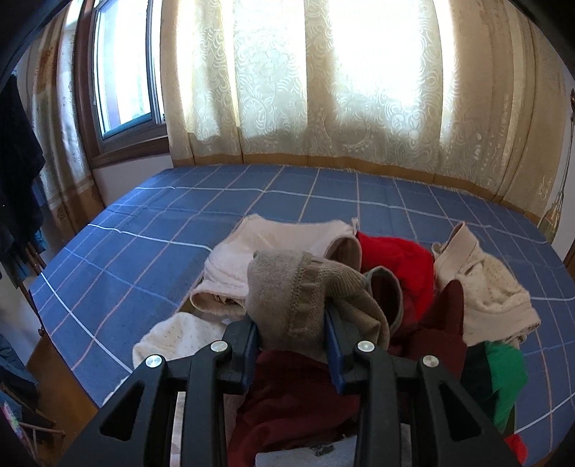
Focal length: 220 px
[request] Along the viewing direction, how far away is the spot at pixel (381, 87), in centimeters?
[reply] 33.4cm
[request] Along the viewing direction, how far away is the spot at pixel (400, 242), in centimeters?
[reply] 17.8cm
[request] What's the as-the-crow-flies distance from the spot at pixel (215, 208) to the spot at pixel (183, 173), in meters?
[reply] 0.289m
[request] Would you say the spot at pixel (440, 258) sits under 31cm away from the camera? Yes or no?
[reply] Yes
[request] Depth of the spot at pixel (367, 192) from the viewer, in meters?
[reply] 0.408m
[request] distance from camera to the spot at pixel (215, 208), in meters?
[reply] 0.374m
